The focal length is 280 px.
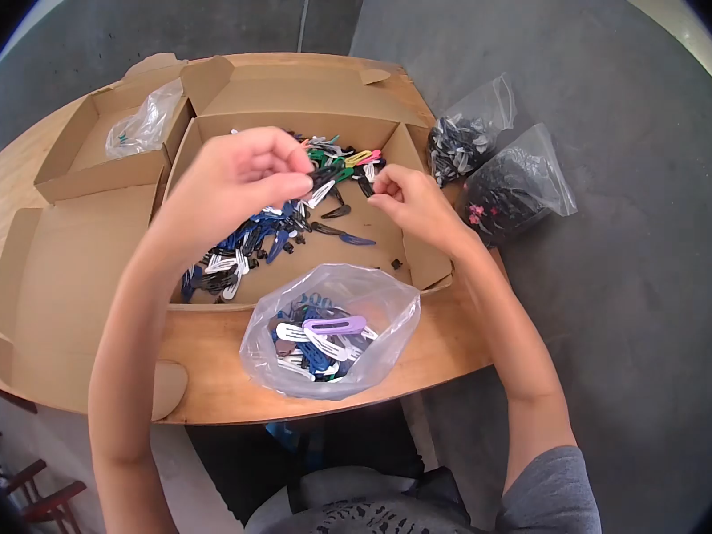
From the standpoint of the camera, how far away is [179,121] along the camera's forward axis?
29.1cm

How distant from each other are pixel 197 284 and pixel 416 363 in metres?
0.287

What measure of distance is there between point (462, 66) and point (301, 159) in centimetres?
50.8

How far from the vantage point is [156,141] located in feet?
0.945

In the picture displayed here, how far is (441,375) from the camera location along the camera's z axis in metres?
0.322

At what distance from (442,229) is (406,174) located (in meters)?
0.071

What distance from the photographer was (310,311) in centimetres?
25.4

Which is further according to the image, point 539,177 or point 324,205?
point 324,205

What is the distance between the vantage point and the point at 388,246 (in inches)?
14.68

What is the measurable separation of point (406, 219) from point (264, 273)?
0.586 ft

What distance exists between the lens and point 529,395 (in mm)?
235

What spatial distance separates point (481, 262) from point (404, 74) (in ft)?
2.201

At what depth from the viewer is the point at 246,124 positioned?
351 millimetres

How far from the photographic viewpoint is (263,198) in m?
0.162

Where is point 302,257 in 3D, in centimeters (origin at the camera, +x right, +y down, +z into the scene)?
(-6.7, -1.2, 33.9)

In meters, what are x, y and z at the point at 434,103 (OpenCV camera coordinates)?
(0.188, -0.398, 0.563)

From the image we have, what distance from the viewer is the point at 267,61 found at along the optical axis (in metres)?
0.514

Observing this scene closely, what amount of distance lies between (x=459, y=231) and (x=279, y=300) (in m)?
0.177

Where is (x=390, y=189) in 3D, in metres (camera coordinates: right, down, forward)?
(0.042, -0.094, 0.325)
